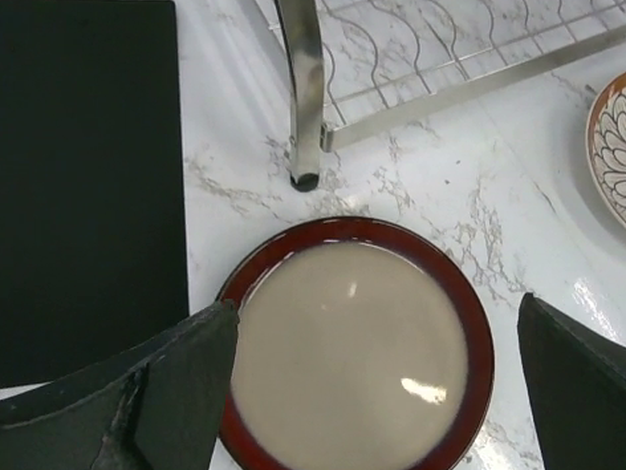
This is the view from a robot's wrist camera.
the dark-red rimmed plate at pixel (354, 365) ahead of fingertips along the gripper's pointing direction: 94 millimetres
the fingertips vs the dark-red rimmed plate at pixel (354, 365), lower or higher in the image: higher
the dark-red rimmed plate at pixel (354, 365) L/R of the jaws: left
